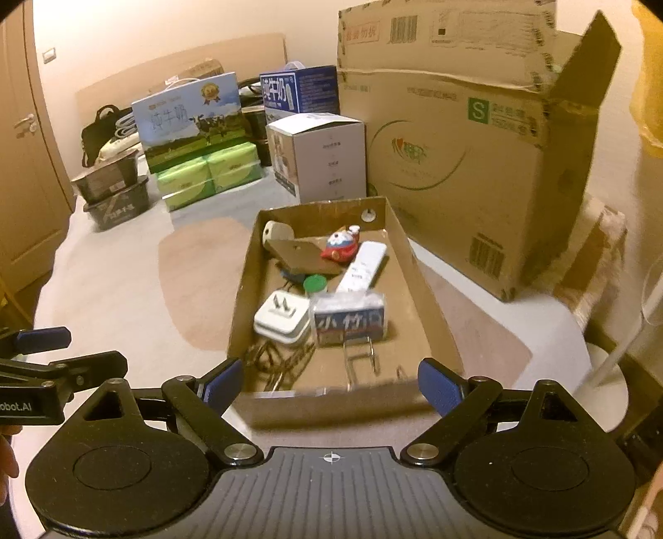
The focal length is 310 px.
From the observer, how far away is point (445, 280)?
16.86 inches

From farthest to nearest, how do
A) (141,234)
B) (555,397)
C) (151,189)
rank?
1. (151,189)
2. (141,234)
3. (555,397)

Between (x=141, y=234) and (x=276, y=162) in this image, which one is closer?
(x=276, y=162)

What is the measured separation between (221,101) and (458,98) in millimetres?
598

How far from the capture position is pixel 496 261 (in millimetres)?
367

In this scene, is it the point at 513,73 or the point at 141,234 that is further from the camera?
the point at 141,234

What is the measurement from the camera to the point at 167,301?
0.438m

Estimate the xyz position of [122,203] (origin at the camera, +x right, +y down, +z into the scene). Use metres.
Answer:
(-0.549, -0.181, 0.672)

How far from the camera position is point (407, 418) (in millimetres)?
272

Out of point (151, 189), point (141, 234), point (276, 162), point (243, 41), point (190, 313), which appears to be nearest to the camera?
point (190, 313)

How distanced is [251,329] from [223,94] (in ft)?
2.038

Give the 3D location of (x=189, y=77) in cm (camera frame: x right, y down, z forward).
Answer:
(-74.9, -103.1, 129.6)

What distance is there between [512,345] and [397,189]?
0.299 m

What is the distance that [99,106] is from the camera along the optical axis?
1194 millimetres

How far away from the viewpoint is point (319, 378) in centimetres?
32.3

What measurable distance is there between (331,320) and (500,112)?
298mm

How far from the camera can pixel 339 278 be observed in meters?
0.446

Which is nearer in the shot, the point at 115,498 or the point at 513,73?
the point at 115,498

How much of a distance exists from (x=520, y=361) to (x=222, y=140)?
2.610ft

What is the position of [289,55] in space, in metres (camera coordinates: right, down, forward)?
(-0.275, -1.404, 1.676)

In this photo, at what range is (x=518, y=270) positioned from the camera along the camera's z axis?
346 millimetres

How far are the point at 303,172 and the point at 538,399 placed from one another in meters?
0.473

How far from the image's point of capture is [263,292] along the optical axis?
0.427m
